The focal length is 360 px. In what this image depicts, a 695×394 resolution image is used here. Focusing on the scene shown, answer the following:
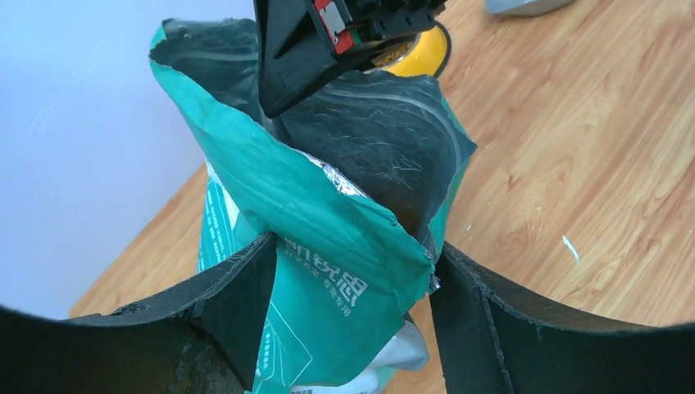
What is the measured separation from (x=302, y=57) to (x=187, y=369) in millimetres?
135

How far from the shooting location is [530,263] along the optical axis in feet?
1.228

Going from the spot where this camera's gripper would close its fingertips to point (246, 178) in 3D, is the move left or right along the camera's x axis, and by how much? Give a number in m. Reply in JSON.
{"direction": "left", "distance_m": 0.037}

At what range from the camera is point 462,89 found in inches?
20.36

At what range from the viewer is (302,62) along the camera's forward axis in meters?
0.162

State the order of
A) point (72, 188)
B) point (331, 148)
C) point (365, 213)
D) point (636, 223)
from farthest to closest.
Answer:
point (72, 188)
point (636, 223)
point (331, 148)
point (365, 213)

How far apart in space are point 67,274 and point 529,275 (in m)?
0.727

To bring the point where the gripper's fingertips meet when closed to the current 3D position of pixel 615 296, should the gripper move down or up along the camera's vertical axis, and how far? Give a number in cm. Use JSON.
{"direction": "down", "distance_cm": 7.4}

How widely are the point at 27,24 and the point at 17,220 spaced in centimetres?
28.2

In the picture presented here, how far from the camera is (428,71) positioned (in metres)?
0.542

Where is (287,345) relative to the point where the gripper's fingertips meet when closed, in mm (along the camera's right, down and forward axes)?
(-30, 51, 19)

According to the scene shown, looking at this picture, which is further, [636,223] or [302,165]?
[636,223]

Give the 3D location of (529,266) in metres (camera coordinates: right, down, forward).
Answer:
(0.186, 0.070, 0.374)

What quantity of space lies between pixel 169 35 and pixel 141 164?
0.550 m

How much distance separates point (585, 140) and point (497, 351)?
1.391 feet

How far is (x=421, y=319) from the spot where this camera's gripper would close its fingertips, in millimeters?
280

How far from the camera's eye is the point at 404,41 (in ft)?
0.483

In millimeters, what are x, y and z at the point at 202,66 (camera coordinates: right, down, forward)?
(-70, -62, 164)

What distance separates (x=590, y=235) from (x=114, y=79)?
2.184 feet

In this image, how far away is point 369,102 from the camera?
0.618ft

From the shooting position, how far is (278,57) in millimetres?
171

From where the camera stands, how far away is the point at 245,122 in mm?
118

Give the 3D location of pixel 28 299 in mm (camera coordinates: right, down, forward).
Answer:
(-547, 165, 588)

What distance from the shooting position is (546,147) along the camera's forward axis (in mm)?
426

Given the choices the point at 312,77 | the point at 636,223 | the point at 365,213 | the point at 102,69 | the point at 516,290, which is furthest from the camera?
the point at 102,69

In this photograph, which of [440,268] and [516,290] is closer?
[516,290]
